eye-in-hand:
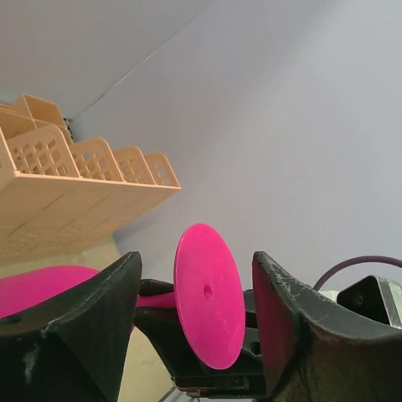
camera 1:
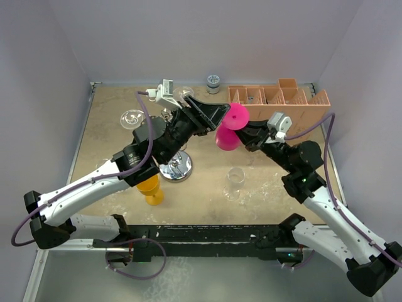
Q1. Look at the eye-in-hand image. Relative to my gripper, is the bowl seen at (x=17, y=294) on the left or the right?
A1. left

